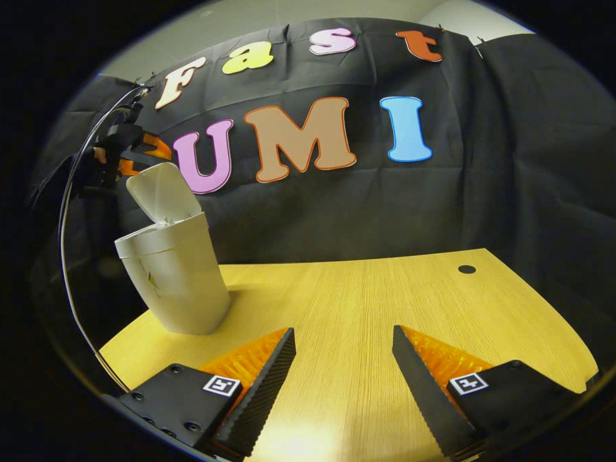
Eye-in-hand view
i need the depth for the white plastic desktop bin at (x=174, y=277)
Around 34.4 centimeters.
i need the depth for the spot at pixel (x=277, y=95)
Around 63.3 centimeters.
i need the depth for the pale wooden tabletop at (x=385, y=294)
Around 45.1 centimeters.
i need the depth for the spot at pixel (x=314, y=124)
Around 63.9 centimeters.
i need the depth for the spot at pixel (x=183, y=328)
Around 38.3 centimeters.
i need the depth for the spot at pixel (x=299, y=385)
Around 24.2 centimeters.
